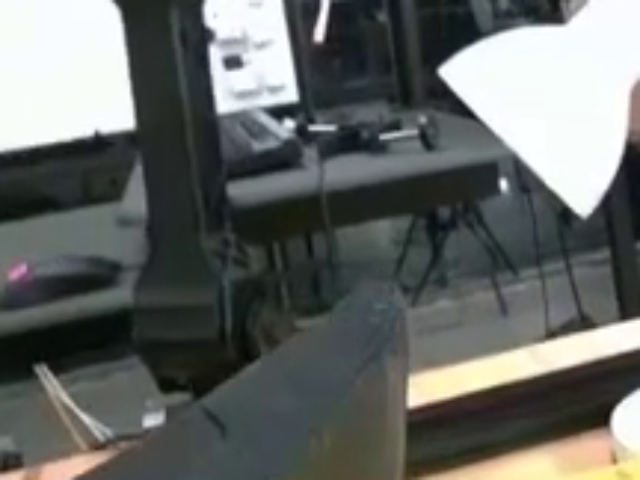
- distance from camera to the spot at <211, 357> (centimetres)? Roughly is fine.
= 62
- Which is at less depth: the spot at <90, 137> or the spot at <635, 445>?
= spot at <635, 445>
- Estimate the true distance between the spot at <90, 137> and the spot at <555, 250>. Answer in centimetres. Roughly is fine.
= 165
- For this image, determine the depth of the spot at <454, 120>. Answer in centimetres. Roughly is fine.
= 121
